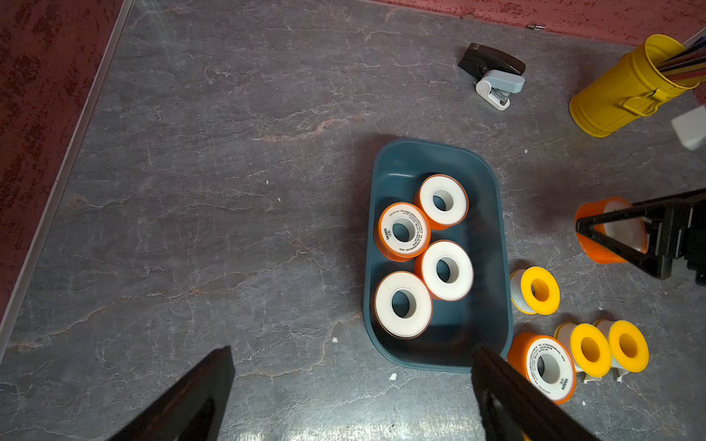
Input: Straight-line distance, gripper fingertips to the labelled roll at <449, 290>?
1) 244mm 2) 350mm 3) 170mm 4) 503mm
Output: 1
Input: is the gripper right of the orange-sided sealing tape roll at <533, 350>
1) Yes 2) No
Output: 2
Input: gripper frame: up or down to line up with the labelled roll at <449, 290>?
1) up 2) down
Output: 2
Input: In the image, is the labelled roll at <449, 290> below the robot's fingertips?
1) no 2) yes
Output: 1
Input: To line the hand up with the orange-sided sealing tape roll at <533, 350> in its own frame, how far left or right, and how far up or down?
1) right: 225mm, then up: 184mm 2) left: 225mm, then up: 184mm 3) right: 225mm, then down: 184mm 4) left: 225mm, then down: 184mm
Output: 3
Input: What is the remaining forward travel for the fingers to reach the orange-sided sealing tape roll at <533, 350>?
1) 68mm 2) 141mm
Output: 2
